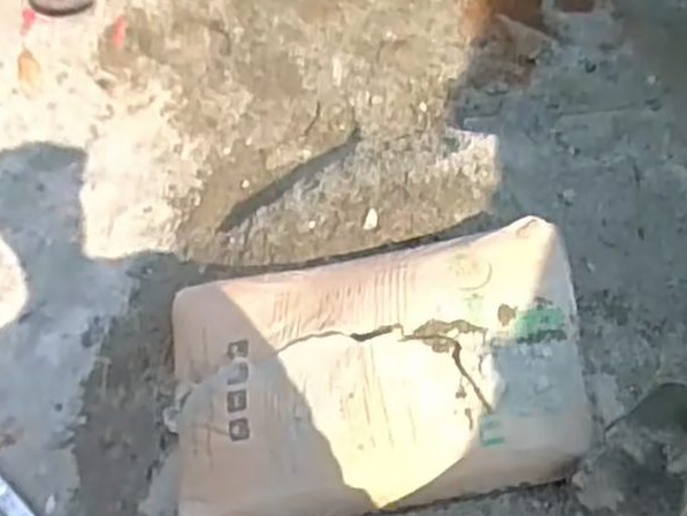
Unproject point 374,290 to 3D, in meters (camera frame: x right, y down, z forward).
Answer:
(0.047, 0.046, 1.180)

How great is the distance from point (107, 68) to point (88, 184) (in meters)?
0.271

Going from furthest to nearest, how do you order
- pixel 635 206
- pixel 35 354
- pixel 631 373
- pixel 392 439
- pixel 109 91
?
pixel 109 91, pixel 35 354, pixel 635 206, pixel 631 373, pixel 392 439

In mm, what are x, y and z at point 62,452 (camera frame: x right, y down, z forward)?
(-466, 338, 1584)

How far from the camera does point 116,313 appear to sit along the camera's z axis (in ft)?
5.587

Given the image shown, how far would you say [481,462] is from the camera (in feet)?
3.549

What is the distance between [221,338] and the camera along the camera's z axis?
124.6cm

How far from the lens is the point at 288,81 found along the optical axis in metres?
1.842

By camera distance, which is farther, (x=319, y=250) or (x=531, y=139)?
(x=531, y=139)

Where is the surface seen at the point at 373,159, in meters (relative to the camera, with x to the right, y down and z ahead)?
(0.058, -0.167, 1.498)

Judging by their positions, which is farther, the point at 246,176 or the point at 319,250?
the point at 246,176

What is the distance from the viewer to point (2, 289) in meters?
1.792

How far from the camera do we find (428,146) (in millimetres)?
1490

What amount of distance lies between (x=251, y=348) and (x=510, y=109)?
78.6cm

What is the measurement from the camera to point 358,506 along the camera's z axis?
1110 millimetres

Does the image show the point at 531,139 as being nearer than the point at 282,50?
Yes

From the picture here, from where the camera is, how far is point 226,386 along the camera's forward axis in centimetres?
119.9

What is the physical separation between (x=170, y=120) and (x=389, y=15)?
1.654 ft

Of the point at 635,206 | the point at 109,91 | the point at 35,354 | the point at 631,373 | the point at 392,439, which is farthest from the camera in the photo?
the point at 109,91

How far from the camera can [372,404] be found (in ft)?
3.608

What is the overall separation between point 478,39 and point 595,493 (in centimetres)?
113.9

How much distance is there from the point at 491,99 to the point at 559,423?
835mm

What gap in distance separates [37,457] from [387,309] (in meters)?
0.775
